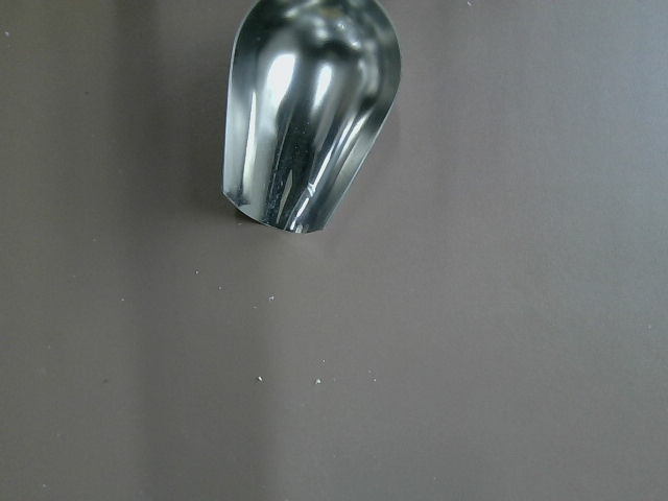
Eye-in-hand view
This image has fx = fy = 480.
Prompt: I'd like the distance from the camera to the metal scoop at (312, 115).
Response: 11.5 inches.

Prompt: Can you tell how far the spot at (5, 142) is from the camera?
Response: 12.6 inches.

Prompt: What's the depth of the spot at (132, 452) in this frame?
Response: 13.1 inches.

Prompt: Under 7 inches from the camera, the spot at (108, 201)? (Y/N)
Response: N.

